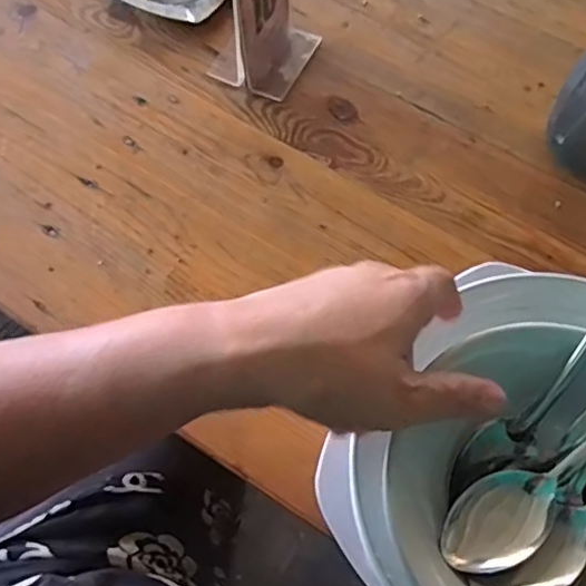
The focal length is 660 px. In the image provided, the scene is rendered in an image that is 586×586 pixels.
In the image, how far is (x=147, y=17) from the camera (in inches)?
22.65

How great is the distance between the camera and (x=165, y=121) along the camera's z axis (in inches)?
20.96

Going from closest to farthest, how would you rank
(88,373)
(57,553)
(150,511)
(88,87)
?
1. (88,373)
2. (57,553)
3. (150,511)
4. (88,87)

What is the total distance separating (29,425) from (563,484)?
0.239 meters

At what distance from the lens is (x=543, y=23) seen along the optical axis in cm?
57.6

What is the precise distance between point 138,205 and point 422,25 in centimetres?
29.7

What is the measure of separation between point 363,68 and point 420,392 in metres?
0.365

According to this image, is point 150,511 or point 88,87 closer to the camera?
point 150,511

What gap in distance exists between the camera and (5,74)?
0.551 metres

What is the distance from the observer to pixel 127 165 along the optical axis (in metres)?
0.513

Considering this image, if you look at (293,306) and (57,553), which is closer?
(293,306)

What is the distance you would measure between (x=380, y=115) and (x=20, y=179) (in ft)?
0.939

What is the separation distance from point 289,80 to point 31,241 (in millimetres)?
243

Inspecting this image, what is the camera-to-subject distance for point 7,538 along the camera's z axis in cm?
45.8

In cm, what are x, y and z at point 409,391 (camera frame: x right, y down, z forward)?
(4.8, 4.1, 27.0)

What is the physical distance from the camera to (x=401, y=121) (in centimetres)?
52.9

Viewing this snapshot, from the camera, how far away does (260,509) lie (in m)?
0.969

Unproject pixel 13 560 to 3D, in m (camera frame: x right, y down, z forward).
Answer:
(-0.186, 0.178, 0.442)

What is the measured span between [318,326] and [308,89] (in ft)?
1.128

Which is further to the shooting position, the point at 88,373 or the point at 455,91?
the point at 455,91

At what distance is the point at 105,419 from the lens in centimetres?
26.1

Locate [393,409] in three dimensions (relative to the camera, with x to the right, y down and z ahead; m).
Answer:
(0.042, 0.048, 0.272)

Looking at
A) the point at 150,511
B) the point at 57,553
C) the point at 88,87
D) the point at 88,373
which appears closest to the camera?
the point at 88,373
